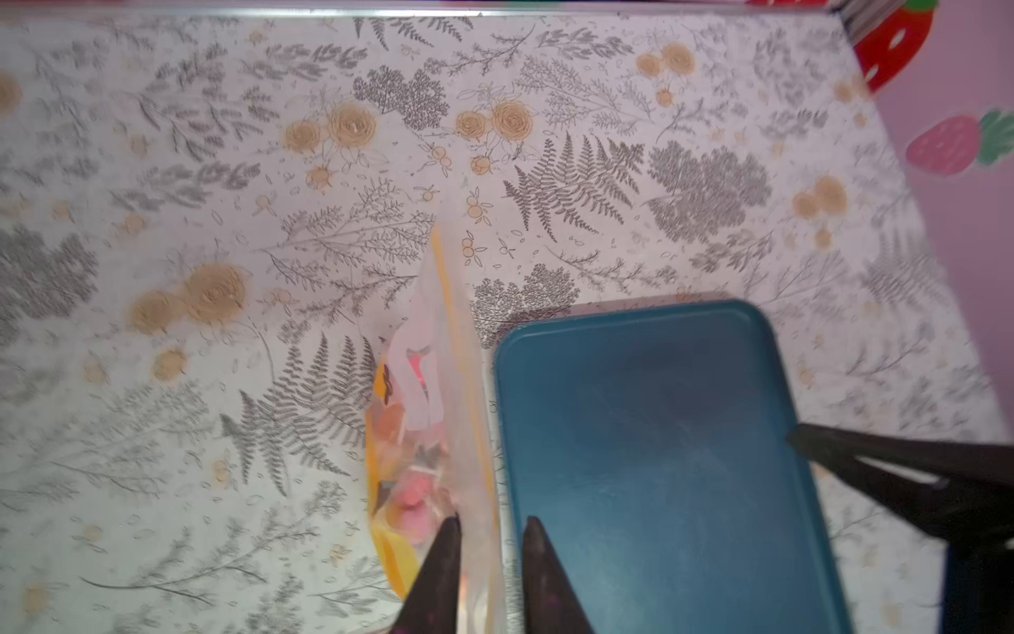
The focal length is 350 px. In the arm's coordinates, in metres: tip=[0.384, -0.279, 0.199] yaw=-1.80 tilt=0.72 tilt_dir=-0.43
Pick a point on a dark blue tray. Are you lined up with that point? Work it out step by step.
Dark blue tray: pixel (663, 481)
Where the gripper would land if it went straight down: (454, 458)
Offset right in the image ≈ 0.167 m
Offset up in the image ≈ -0.020 m
Image right, in the arm's axes = (cos(yaw), sin(yaw)) = (cos(-1.80), sin(-1.80)) = (-0.227, -0.974)
Image up, in the arm's axes = (-sin(yaw), cos(yaw)) = (0.974, -0.227)
Move = offset right · image right + offset up · image up = 0.167 · (-0.227, -0.974) + (-0.020) · (0.974, -0.227) = (-0.057, -0.158) m
New position = tip + move = (0.384, -0.279) + (-0.057, -0.158) = (0.327, -0.437) m
Distance to move = √((-0.057)² + (-0.158)²) = 0.168 m
Lined up (within 0.02 m)? 0.168 ≥ 0.02, so no
